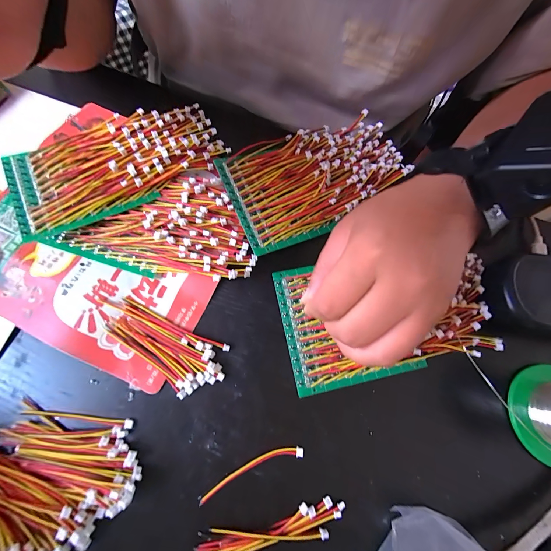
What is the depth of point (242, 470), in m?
0.17
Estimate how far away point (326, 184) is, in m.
0.23
